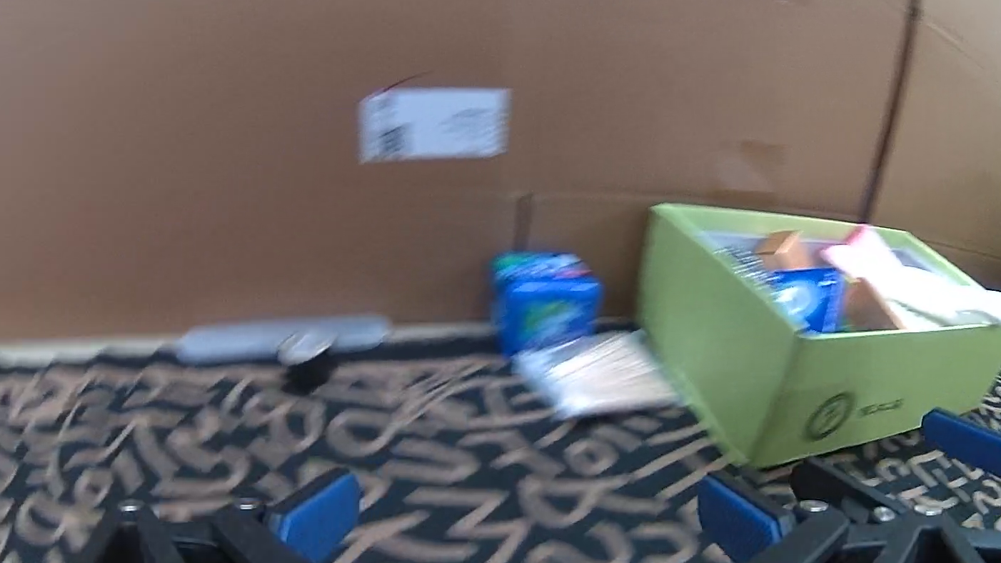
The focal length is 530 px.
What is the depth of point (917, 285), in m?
0.319
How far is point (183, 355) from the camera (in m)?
0.286
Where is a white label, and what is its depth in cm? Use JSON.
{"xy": [403, 123], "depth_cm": 28.4}
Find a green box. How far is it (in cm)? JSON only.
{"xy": [780, 394], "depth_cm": 23.5}
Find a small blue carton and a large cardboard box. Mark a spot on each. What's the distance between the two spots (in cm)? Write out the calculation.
Small blue carton: at (546, 295), depth ≈ 30.8 cm
Large cardboard box: at (169, 56), depth ≈ 21.7 cm
Difference in the image plane ≈ 25.6 cm
Depth difference = 30.8 − 21.7 = 9.1 cm
Distance = √(difference in the image plane² + depth difference²) = √(25.6² + 9.1²) = 27.2 cm
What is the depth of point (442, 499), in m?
0.225
